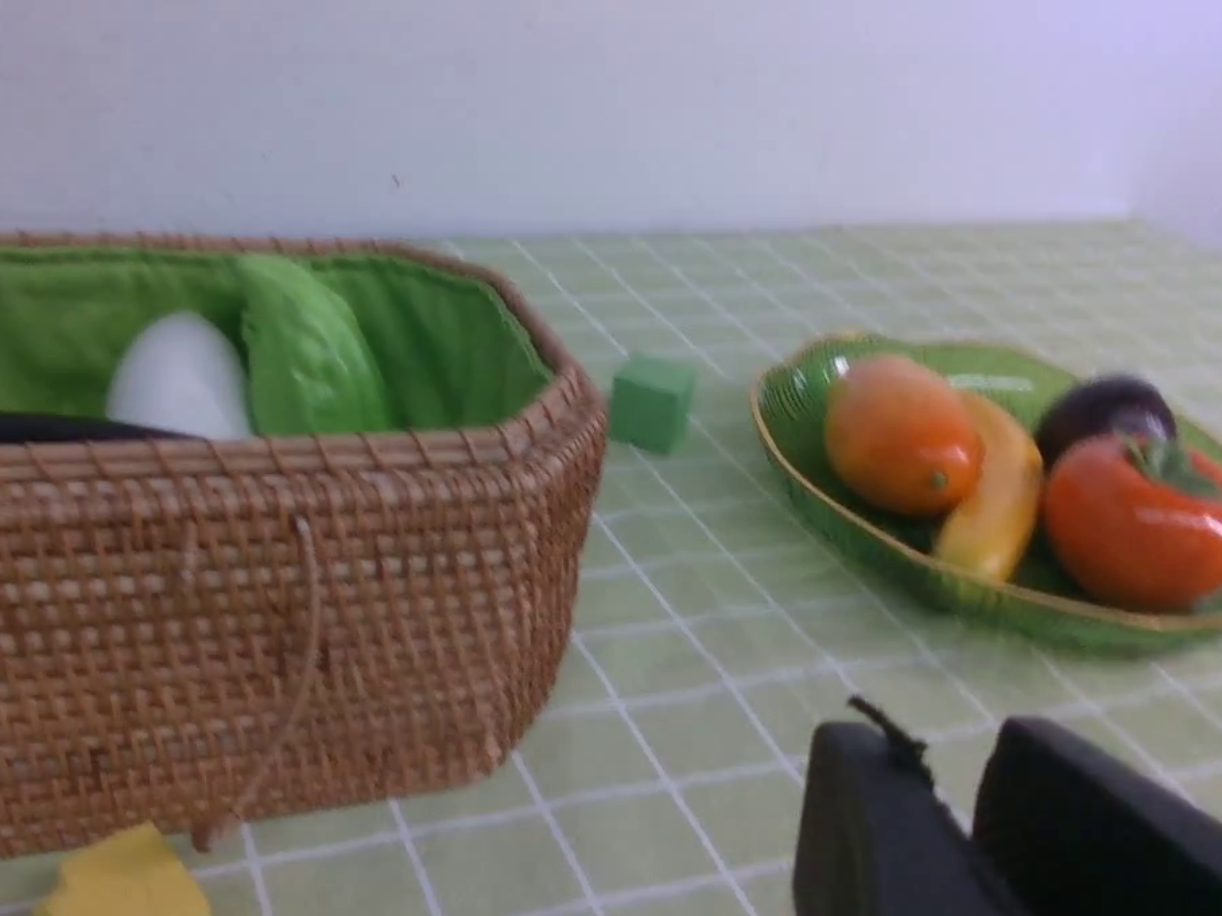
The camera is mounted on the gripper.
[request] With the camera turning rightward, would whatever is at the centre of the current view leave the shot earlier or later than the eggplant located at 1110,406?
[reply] earlier
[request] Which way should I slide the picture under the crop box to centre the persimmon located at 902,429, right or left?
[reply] left
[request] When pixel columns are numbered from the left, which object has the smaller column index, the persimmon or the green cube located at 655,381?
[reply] the green cube
